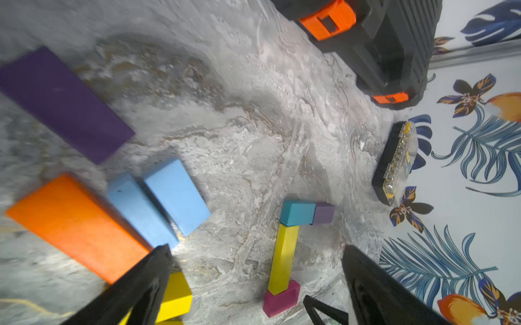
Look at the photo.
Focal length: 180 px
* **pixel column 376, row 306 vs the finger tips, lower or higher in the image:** lower
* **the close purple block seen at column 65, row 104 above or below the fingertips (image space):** above
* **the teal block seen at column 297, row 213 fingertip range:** 16.8 centimetres
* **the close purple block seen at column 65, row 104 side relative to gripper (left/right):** left
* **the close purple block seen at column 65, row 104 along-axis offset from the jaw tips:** 4.2 centimetres
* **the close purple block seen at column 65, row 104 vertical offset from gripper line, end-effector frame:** up by 6.5 centimetres
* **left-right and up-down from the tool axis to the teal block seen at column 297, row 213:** right by 5.6 centimetres and down by 9.4 centimetres
